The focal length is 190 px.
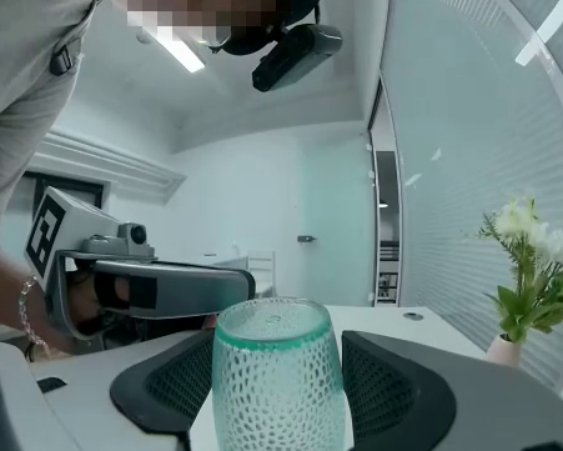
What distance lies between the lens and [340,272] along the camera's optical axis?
7.124ft

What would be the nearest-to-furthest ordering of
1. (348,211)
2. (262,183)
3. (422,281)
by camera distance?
(422,281), (348,211), (262,183)

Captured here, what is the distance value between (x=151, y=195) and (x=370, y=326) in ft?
11.443

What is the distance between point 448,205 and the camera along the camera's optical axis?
0.617 metres

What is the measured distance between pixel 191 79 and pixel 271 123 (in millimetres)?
1475

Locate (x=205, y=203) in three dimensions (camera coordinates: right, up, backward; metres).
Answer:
(-1.160, 0.354, -2.759)

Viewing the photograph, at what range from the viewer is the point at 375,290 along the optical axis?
204.7 cm

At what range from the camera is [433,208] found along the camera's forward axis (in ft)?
2.439

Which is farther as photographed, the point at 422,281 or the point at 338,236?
the point at 338,236

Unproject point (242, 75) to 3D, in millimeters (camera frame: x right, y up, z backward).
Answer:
(-579, 2343, -2510)

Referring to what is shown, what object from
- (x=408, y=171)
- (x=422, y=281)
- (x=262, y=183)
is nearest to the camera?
(x=422, y=281)

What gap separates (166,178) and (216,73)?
1837 millimetres

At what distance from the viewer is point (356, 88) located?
2.282m

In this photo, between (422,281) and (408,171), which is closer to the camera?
(422,281)

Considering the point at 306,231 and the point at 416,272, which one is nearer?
the point at 416,272

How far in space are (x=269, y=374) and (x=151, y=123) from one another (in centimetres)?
378.7

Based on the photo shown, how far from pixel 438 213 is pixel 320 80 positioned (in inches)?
107.70

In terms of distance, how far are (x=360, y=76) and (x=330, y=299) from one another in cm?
280.5

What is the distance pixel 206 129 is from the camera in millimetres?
2908

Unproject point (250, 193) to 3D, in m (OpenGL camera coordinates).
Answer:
(-0.427, 0.449, -2.560)

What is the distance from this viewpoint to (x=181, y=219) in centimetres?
287.4

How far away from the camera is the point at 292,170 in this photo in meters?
2.415

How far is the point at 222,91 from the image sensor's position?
2.529 metres
